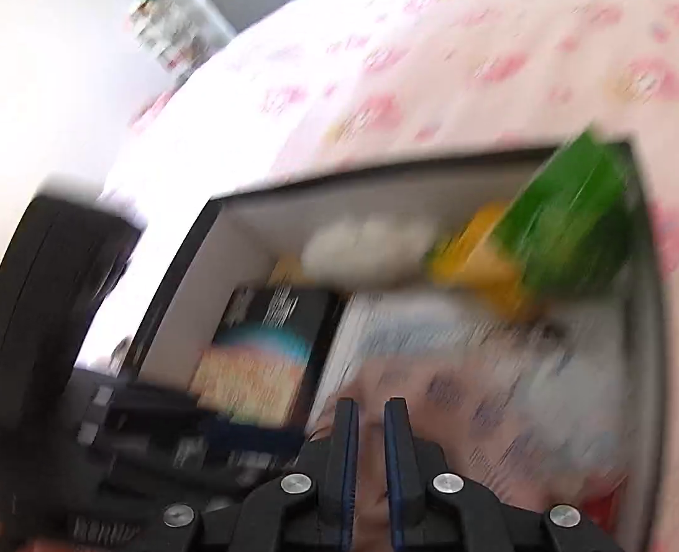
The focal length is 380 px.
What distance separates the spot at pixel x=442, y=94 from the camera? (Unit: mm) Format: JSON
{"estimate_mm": 377}
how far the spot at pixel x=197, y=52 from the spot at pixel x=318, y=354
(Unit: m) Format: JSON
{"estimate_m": 2.730}
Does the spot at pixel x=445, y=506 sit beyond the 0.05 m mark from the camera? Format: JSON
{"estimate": true}
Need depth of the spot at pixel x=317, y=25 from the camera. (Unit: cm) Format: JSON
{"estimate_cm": 74.3}
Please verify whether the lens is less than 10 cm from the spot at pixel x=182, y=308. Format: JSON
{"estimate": false}
